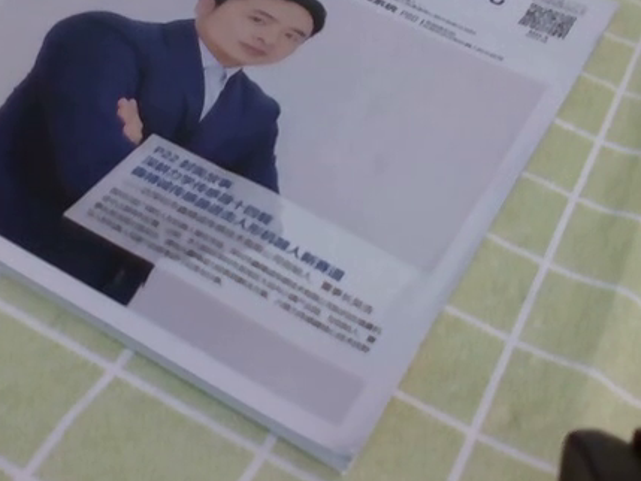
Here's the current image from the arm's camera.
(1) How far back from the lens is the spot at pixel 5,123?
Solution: 303 mm
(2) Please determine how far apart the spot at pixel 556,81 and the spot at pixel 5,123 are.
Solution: 228 mm
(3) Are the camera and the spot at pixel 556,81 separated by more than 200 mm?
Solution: yes
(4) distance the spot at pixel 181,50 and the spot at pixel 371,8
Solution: 95 mm
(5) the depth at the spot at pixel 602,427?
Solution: 274 mm
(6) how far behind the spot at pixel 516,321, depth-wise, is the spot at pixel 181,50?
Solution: 55 mm
